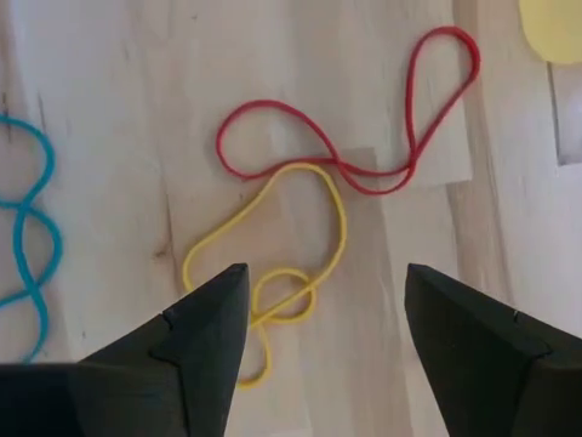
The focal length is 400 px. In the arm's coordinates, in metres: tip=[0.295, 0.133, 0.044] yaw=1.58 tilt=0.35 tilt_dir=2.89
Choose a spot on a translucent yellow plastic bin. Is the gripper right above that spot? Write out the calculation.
Translucent yellow plastic bin: at (581, 30)
Spot straight below the gripper: (310, 260)
Offset right in the picture ≈ 0.102 m
Offset up in the picture ≈ 0.090 m
Picture right, in the arm's axes = (cos(yaw), sin(yaw)) = (cos(1.58), sin(1.58)) = (-0.009, 1.000)
Picture up, in the arm's axes = (-sin(yaw), cos(yaw)) = (-1.000, -0.009)
Move = offset right × picture right + offset up × picture up = 0.102 × (-0.009, 1.000) + 0.090 × (-1.000, -0.009) = (-0.091, 0.101) m
Target = tip + move = (0.295, 0.133) + (-0.091, 0.101) = (0.204, 0.234) m
Length of the move = √((-0.091)² + 0.101²) = 0.136 m
Lined up (within 0.02 m)? 0.136 ≥ 0.02, so no
